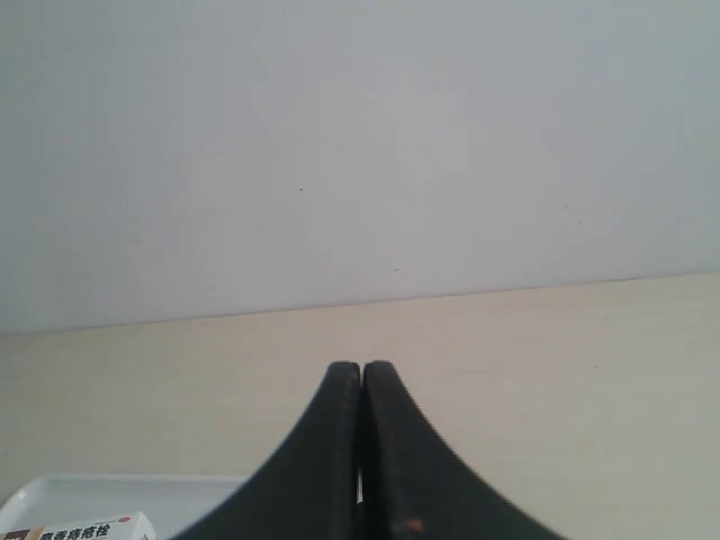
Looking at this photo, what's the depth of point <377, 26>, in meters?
It's 0.545 meters away.
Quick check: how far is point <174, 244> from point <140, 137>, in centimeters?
14.2 centimeters
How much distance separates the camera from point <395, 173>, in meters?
0.620 meters, roughly.
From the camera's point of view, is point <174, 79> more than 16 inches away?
Yes
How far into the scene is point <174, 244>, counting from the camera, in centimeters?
Around 71.2 centimeters.
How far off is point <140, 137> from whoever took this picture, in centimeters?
64.4 centimeters from the camera.
